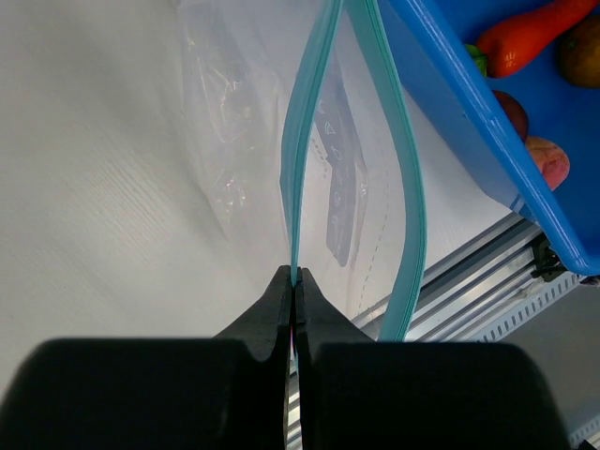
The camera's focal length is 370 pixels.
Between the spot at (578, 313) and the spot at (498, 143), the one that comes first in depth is the spot at (498, 143).
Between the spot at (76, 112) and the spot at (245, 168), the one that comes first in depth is the spot at (76, 112).
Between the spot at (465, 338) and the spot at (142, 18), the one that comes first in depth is the spot at (142, 18).
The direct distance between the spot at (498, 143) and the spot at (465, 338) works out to 323 millimeters.
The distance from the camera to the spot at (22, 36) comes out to 230 millimeters.
